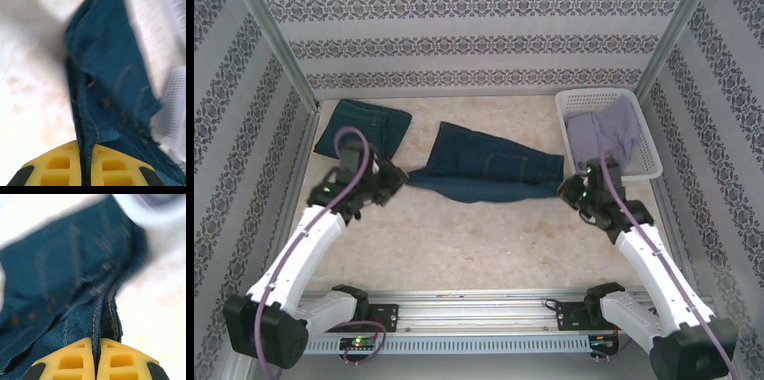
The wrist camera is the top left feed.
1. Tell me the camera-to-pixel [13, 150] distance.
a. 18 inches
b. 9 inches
b
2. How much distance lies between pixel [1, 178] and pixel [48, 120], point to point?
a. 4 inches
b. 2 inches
a
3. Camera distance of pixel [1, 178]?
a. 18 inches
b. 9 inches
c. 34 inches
b
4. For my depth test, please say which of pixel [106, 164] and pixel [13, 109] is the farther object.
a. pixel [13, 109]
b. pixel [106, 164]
a
